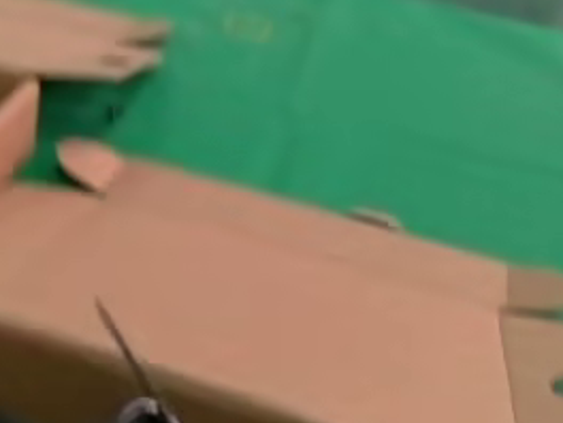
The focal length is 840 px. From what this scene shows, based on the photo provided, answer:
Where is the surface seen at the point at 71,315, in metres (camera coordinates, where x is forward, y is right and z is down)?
(0.341, -0.088, 0.043)

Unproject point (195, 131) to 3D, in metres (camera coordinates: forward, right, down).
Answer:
(0.565, -0.059, -0.054)

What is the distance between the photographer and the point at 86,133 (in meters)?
0.537

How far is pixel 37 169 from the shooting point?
1.630ft

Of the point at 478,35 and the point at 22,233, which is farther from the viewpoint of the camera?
the point at 478,35

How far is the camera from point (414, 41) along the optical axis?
0.745 meters

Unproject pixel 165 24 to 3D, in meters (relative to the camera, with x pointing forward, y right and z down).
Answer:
(0.670, -0.094, -0.150)

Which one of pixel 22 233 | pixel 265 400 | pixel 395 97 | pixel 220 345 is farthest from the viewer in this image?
pixel 395 97

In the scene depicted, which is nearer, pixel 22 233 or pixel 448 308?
pixel 22 233

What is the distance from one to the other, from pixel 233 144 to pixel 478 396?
26.2 cm

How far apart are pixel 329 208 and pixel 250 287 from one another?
127 millimetres

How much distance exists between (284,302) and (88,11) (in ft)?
1.251

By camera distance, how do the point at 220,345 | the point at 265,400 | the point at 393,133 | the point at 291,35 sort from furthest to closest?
the point at 291,35 → the point at 393,133 → the point at 220,345 → the point at 265,400

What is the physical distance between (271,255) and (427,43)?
36.8cm

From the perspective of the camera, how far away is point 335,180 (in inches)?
21.55

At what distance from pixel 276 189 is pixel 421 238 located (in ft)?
0.305

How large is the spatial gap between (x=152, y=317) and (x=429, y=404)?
12.0 cm

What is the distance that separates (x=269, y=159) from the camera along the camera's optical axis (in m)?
0.554

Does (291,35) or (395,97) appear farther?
(291,35)

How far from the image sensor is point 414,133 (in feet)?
2.020

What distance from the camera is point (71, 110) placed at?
0.556 metres

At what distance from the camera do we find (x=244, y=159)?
549 mm

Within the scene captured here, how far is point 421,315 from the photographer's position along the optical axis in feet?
1.396
